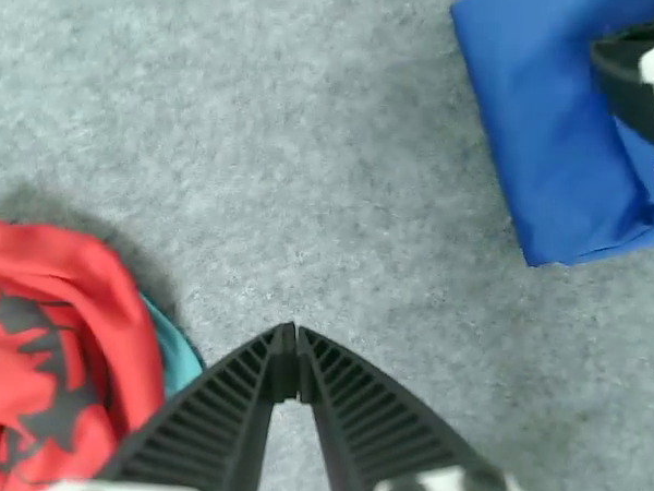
How far does the point at (89, 153) sit from the teal shirt at (176, 360) (cm)? Reply in plain English.
Just about 12.8 cm.

From where this photo was taken, how far away is the teal shirt at (176, 360) (cm)? Reply in plain English.
About 27.1 cm from the camera.

Estimate the distance from the camera to the point at (392, 43). Answer in cm. Reply in plain English.
Close to 26.9 cm.

How far is it from the point at (144, 370) over to the point at (596, 27) (cm)? Reply in plain English.
27.7 cm

I need the depth offset of the point at (89, 153) relative to the point at (596, 27), please. Answer in cm. Reply in plain English.
by 4.3 cm

